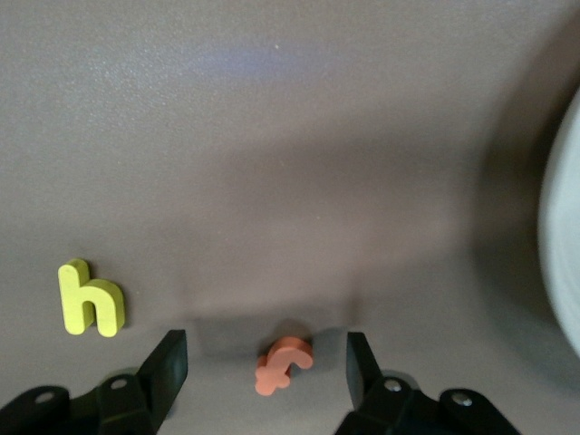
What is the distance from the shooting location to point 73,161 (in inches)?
5.54

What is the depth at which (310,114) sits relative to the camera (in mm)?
134

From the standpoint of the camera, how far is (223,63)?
0.130 meters

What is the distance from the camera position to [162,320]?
160 millimetres

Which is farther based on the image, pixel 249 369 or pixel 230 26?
pixel 249 369

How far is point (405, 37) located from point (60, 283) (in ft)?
0.552

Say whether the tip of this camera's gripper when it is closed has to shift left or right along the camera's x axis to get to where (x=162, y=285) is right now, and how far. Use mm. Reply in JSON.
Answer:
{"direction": "left", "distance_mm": 47}

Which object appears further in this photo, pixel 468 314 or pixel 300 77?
pixel 468 314

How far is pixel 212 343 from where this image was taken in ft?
0.533

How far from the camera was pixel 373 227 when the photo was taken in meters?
0.146

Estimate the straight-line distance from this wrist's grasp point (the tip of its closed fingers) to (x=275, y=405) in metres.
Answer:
0.033

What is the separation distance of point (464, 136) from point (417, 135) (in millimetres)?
18

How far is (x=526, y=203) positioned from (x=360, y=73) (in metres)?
0.085

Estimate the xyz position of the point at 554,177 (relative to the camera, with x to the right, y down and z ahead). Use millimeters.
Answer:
(85, -14, 113)

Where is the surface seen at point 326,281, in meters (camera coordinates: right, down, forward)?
(0.015, 0.027, 0.153)

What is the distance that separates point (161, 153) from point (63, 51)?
1.99 inches

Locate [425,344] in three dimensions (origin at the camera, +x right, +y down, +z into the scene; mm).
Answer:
(61, 58, 160)

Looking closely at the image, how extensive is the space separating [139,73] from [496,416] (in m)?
0.162

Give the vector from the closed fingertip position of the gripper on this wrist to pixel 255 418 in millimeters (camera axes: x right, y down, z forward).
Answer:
(-8, 40, 10)

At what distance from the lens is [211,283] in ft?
0.506

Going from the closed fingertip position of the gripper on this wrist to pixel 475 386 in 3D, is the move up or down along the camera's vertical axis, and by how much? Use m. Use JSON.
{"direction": "down", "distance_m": 0.020}

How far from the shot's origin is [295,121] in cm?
13.5

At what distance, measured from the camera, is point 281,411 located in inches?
6.78

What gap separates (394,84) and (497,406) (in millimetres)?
158
